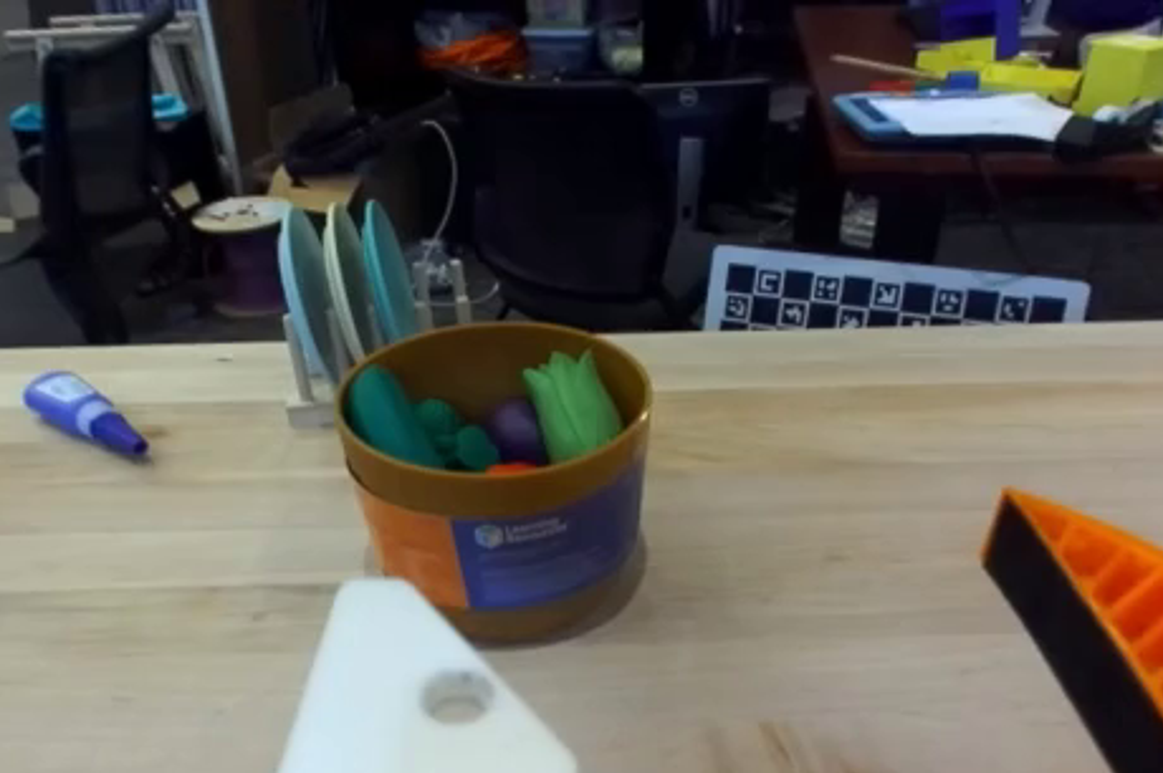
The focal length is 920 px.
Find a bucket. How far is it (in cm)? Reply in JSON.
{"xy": [511, 544], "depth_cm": 37.4}
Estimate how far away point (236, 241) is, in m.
2.659
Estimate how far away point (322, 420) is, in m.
0.575
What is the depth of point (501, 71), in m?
3.406
